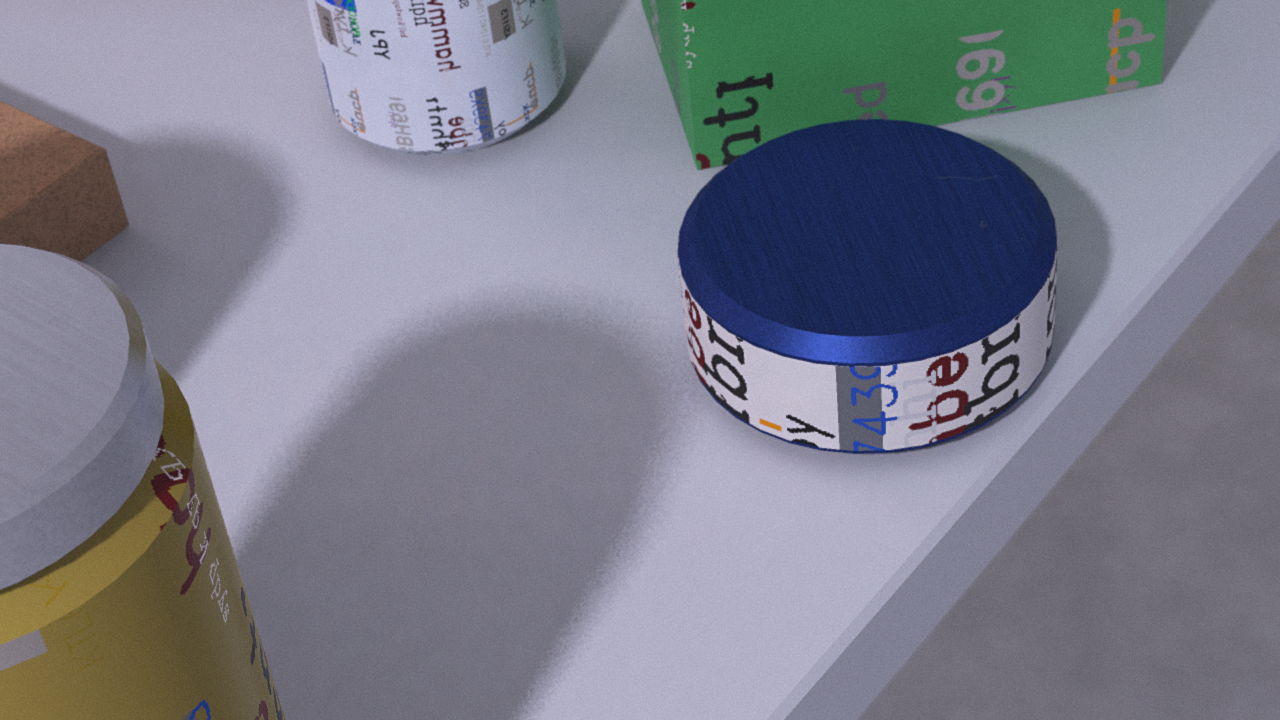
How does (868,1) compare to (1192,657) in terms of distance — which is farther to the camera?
(1192,657)

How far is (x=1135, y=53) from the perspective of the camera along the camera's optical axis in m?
0.594

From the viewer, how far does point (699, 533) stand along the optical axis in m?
0.500

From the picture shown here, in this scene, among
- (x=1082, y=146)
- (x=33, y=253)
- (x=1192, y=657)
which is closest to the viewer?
(x=33, y=253)

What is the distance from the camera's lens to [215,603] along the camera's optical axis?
0.349 m

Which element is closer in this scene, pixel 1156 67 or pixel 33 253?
pixel 33 253

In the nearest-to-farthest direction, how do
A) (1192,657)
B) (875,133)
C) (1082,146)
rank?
1. (875,133)
2. (1082,146)
3. (1192,657)

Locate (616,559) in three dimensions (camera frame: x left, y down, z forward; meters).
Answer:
(0.005, 0.043, 0.496)

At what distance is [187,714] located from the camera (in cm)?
34.8

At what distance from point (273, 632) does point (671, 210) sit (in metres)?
0.159

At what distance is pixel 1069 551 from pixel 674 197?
0.908 m

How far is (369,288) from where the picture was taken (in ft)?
1.876

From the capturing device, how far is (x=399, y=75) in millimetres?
586

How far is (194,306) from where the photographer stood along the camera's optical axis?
57.3 cm

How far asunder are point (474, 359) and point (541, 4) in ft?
0.338

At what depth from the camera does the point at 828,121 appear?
59.1 cm

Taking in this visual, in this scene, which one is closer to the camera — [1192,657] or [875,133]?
[875,133]

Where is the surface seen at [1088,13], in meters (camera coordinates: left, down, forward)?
(-0.113, -0.087, 0.583)

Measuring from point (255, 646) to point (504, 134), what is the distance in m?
0.256

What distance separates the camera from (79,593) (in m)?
0.320

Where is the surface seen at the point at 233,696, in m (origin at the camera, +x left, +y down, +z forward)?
(0.063, 0.052, 0.359)

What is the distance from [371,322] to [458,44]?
7.5cm
